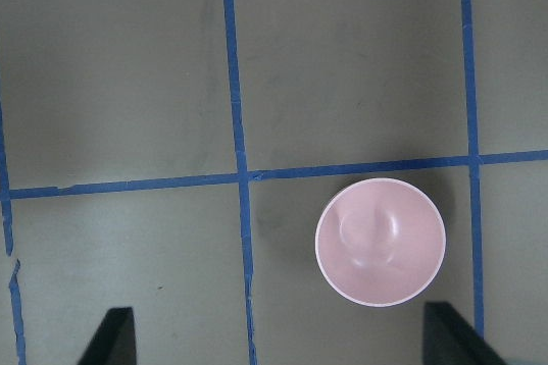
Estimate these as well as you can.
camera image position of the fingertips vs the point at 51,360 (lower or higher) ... higher
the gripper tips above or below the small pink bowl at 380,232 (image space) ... below
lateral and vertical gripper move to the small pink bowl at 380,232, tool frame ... 0.13 metres to the right, 0.06 metres down
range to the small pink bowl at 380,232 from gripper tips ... 0.35 metres
